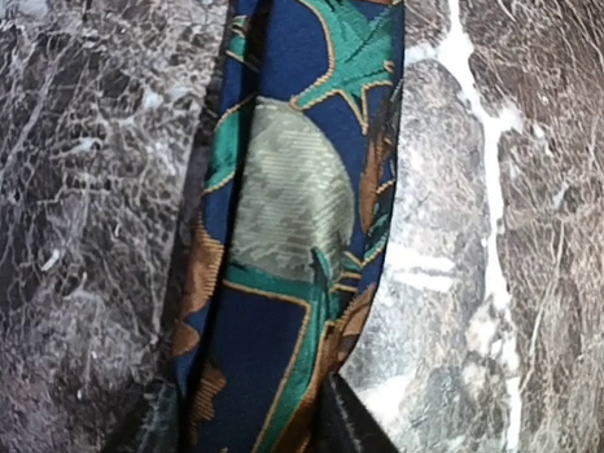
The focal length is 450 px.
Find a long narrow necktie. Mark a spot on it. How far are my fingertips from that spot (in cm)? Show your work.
Where the fingertips would meet: at (247, 396), depth ≈ 9.2 cm
Long narrow necktie: at (292, 229), depth ≈ 10.3 cm
Forward = object depth − fingertip depth = 10.3 − 9.2 = 1.1 cm
Right of the fingertips ≈ 1.1 cm
Down from the fingertips ≈ -3.8 cm
Total distance = √(forward² + right² + down²) = √(1.1² + 1.1² + (-3.8)²) = 4.1 cm
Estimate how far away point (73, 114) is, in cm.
11.4
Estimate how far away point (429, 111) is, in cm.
12.1
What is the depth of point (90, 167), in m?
0.11
